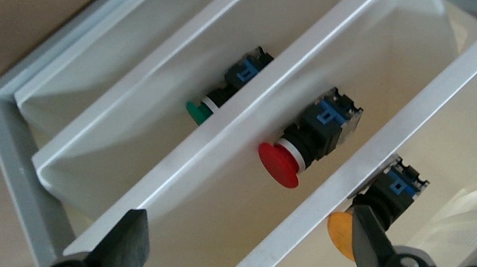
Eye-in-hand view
- Would cropping away the right half of this picture keep the orange button at x=343, y=234 in view?
= no
- Which way should the orange button at x=343, y=234 slide to get closer to the centre of the photo, right or left?
= left
- If the image were wrongly displayed as its mirror image, which way would one look from the red button at x=280, y=164 to find the green button at x=200, y=112, right or left?
= right
- Suppose a light puff of air blows the red button at x=280, y=164 slightly toward the camera's left. Do the red button at x=280, y=164 and the green button at x=200, y=112 end up further apart or closer together?
= closer together
